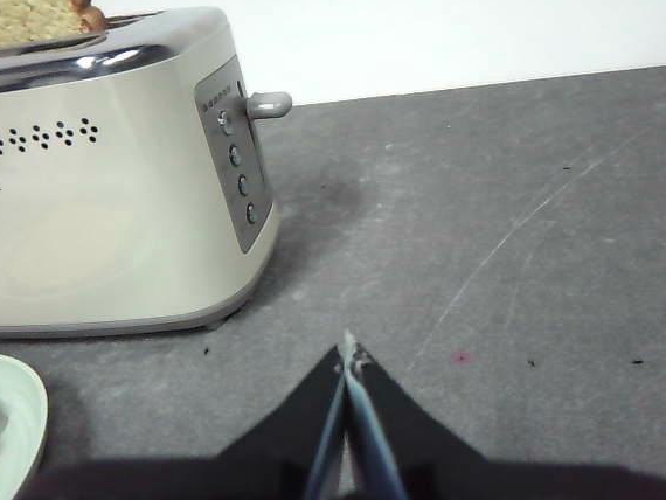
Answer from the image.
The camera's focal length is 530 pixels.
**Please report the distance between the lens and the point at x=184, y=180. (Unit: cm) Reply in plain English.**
The point at x=184, y=180 has a depth from the camera of 30 centimeters.

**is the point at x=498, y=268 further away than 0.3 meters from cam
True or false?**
true

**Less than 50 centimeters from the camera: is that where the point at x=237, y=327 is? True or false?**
true

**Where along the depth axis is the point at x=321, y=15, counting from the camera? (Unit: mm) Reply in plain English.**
The camera sees the point at x=321, y=15 at a depth of 706 millimeters.

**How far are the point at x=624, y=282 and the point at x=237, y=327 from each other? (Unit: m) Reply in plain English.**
The Euclidean distance from the point at x=624, y=282 to the point at x=237, y=327 measures 0.25 meters.

